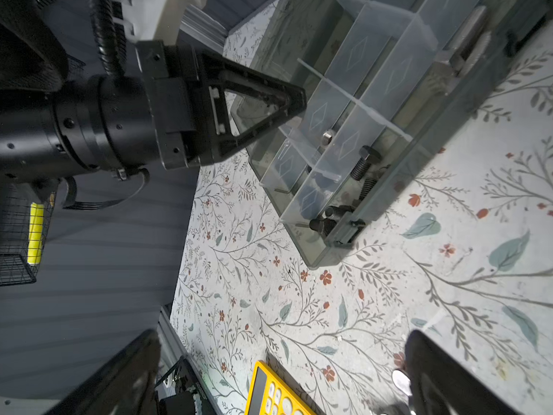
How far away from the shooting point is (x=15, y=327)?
54.2 centimetres

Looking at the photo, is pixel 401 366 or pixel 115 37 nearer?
pixel 115 37

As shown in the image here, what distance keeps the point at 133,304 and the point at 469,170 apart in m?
0.776

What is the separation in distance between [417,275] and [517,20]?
186 millimetres

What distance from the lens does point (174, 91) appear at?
136 mm

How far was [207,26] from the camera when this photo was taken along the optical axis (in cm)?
66.1

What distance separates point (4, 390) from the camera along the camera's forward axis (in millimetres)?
551

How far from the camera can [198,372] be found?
1.636ft

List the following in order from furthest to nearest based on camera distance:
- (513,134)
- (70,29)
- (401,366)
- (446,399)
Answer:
1. (70,29)
2. (401,366)
3. (513,134)
4. (446,399)

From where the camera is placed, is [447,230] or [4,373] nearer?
[447,230]

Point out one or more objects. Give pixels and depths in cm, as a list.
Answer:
- yellow calculator [278,403]: 30.7 cm

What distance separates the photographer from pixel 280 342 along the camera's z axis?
34.1cm

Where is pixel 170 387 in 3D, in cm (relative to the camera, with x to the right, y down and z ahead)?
(-22.8, 36.6, 54.8)

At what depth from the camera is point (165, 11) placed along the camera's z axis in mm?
155

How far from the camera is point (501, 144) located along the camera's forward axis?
186 mm

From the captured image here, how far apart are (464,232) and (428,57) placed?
0.152m

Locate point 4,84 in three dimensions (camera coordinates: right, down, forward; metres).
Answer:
(-0.148, -0.063, 0.137)

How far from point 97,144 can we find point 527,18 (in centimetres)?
28.7
